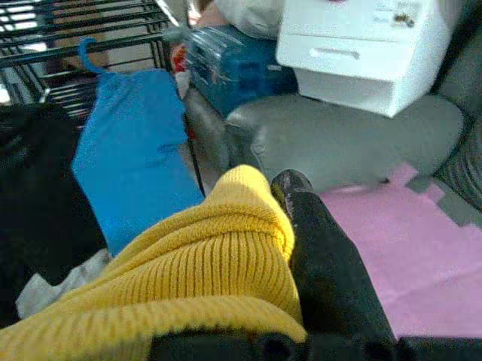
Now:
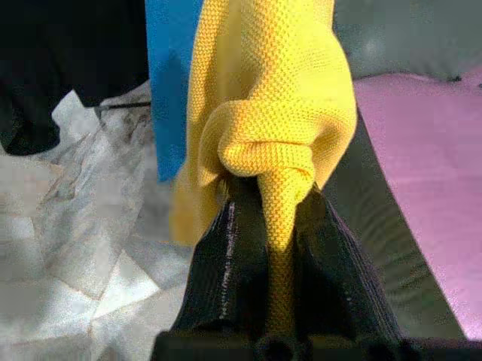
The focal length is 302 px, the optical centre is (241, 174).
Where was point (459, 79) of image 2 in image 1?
[388, 181]
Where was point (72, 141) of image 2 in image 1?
hidden
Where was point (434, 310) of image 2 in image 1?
out of view
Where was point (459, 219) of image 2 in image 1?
hidden
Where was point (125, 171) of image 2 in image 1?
hidden
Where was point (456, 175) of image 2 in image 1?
[395, 294]
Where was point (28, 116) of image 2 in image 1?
out of view
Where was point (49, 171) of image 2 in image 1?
hidden
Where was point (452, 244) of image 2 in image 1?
out of view
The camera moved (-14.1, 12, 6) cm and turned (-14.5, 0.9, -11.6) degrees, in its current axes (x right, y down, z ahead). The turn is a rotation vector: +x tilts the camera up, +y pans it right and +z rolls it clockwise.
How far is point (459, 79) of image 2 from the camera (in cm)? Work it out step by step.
In image 1: (388, 181)
Lens distortion: small
Without the rotation = (388, 181) rotated by (14.5, -0.9, 11.6) degrees = (388, 134)
Shift in x = 388 - 459 = -71 px
Pixels from centre = 388 - 241 = 147 px
Depth = (focal length × move right - pixels from centre × move ahead) / shift = (302 × (-14.1) - 147 × 6) / (-71) = (-4258.2 - 882) / (-71) = -5140.2 / (-71) = 72.4 cm
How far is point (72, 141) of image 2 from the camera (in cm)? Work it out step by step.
In image 1: hidden, so can't triangulate
Depth ≈ 107.6 cm
